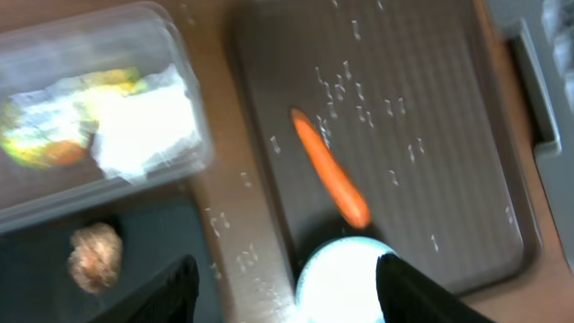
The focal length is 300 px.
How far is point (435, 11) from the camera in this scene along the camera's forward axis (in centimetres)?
35.7

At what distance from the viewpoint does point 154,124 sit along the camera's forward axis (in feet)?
0.973

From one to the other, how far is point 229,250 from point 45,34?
1.011 feet

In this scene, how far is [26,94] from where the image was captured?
0.936 feet

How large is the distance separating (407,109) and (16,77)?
0.411 metres

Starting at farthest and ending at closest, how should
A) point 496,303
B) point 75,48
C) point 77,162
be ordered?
point 496,303 > point 77,162 > point 75,48

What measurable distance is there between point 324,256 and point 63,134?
0.929ft

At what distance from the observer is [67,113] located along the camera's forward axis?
11.19 inches

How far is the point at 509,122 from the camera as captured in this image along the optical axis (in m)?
0.362

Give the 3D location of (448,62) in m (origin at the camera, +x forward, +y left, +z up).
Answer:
(0.357, -0.194, 0.119)

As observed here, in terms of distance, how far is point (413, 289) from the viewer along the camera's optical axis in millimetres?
70

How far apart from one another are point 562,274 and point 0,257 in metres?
0.644

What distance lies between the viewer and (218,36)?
1.098ft

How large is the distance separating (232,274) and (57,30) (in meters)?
0.330

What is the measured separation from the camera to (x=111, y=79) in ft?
0.978

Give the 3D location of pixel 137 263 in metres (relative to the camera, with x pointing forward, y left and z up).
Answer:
(0.319, 0.162, -0.110)

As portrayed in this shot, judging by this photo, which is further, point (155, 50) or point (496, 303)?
point (496, 303)

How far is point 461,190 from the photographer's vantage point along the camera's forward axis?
354 mm

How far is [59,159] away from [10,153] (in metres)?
0.054

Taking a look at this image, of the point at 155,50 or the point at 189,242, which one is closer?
the point at 155,50

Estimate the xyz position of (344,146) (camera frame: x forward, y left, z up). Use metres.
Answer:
(0.343, -0.066, 0.017)

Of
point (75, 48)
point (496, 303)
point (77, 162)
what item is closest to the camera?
point (75, 48)

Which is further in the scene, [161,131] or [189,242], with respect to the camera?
[189,242]
